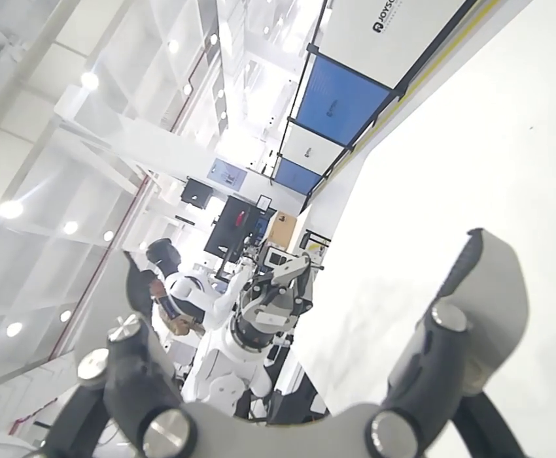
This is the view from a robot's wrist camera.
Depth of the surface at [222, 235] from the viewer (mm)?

3803

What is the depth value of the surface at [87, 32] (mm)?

5957

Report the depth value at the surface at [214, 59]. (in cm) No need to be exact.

772

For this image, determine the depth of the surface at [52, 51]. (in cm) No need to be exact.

590

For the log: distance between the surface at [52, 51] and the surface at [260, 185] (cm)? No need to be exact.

471

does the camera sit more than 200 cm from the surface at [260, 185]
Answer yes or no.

Yes.

